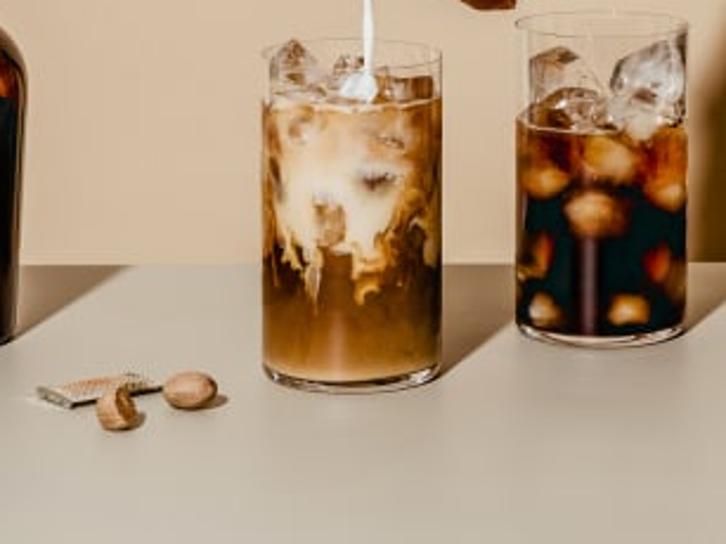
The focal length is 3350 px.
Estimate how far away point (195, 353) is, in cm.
149.4
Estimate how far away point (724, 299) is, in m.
1.589
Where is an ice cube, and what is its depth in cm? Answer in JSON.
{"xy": [649, 91], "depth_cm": 147.9}
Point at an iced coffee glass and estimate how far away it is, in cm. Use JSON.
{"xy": [351, 216], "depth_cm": 140.8}
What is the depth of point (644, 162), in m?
1.469
